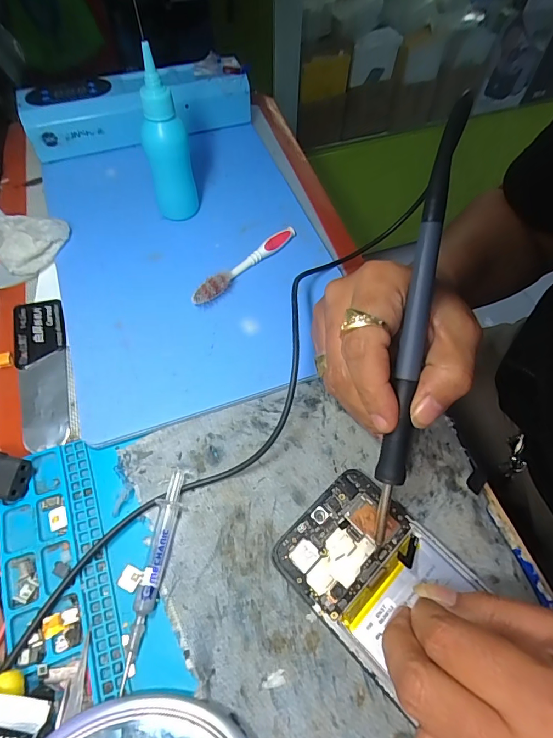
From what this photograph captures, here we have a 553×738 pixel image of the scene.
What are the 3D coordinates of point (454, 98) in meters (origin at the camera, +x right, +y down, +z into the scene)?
(0.455, -0.691, 1.056)

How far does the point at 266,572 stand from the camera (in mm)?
228

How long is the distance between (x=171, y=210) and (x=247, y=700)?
33.7 cm

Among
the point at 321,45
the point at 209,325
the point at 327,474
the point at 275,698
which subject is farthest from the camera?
the point at 321,45

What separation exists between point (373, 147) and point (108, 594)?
1130 mm

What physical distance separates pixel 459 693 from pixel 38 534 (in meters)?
0.215

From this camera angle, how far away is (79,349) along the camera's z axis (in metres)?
0.291

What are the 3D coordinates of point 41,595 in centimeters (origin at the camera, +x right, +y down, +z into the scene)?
(-12.2, 11.8, 21.5)

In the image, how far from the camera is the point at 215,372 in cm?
28.3

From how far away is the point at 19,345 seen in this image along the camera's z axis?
0.289 metres

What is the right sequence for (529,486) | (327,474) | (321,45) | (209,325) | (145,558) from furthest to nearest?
1. (321,45)
2. (529,486)
3. (209,325)
4. (327,474)
5. (145,558)

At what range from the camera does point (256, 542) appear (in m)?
0.236

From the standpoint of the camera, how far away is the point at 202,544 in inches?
9.15

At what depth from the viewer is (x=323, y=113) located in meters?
0.946

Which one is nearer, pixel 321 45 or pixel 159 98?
pixel 159 98

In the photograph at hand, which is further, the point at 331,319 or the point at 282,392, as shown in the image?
the point at 282,392

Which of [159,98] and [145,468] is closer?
[145,468]

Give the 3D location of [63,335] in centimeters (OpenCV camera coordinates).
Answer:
(-15.4, -2.4, 29.9)

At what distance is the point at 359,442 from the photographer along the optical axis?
0.265m

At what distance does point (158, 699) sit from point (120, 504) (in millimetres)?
96

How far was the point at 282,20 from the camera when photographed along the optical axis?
784 mm

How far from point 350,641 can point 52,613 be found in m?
0.152

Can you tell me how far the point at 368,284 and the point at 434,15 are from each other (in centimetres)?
108.1
